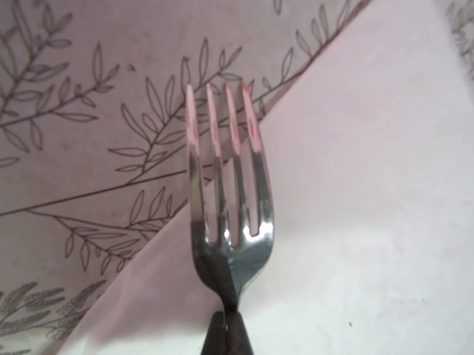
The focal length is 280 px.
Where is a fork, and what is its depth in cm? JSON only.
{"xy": [229, 256], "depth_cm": 7.6}
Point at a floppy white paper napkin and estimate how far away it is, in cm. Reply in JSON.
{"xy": [399, 278], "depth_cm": 11.6}
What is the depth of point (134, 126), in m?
0.072
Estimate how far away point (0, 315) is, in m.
0.082
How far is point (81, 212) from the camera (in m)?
0.077
